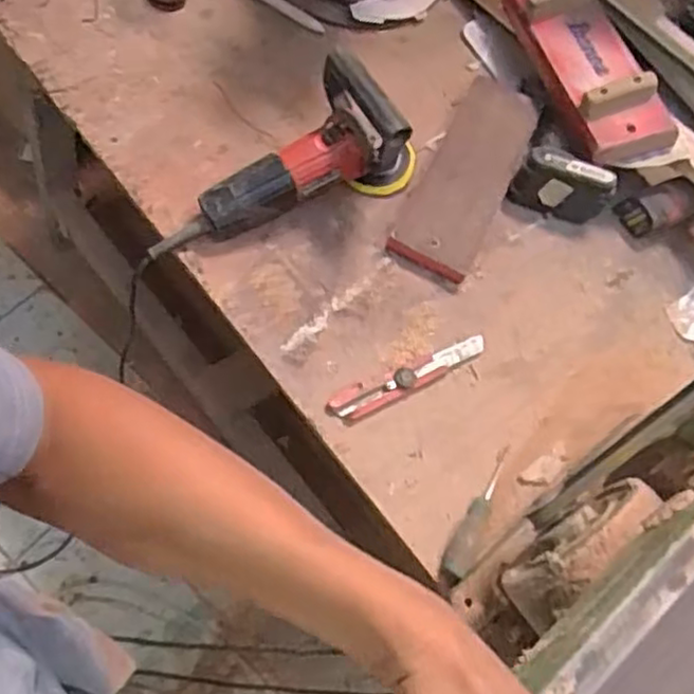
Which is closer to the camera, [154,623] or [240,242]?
[240,242]

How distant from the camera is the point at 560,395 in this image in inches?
31.82

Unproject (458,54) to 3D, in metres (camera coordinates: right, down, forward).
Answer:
(0.152, -0.404, 0.977)

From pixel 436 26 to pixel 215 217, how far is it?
19.09 inches

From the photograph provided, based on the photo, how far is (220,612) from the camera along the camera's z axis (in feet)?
4.259

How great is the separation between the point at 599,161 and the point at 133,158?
0.545 metres

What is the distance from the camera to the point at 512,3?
937 mm

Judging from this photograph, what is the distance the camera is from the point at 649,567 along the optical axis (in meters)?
0.479

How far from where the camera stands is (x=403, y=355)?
2.583ft

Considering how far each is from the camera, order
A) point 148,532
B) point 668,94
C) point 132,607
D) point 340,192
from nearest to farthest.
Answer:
1. point 148,532
2. point 340,192
3. point 668,94
4. point 132,607

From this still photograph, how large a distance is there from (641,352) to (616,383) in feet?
0.170

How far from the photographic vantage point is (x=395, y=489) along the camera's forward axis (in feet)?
2.405

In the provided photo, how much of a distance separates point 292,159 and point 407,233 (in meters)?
0.163

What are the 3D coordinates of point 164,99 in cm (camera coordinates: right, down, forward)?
(-22.9, -31.1, 85.5)

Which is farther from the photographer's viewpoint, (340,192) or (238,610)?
(238,610)

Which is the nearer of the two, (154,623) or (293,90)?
(293,90)

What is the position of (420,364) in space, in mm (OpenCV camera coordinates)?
(76, 16, 786)

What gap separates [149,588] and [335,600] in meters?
1.048

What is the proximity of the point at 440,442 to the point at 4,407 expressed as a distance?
0.516 metres

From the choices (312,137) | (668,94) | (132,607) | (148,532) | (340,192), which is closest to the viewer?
(148,532)

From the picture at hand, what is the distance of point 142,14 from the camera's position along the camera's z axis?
0.902 m

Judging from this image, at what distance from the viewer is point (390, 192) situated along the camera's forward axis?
861 millimetres

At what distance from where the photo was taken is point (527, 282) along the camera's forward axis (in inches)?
33.32
